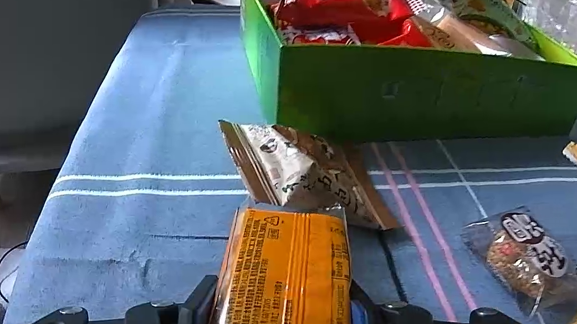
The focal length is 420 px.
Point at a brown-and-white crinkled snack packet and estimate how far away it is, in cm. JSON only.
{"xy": [303, 168], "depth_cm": 18.6}
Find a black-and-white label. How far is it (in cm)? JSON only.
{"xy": [552, 258], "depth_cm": 16.8}
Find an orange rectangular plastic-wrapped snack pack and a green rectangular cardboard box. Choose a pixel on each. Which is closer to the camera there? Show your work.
Orange rectangular plastic-wrapped snack pack: pixel (287, 284), depth ~ 12.6 cm
Green rectangular cardboard box: pixel (419, 96), depth ~ 25.6 cm
Compare the depths: 12.6 < 25.6
Answer: orange rectangular plastic-wrapped snack pack
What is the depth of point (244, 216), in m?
0.15
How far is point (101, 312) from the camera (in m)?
0.17
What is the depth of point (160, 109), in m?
0.29
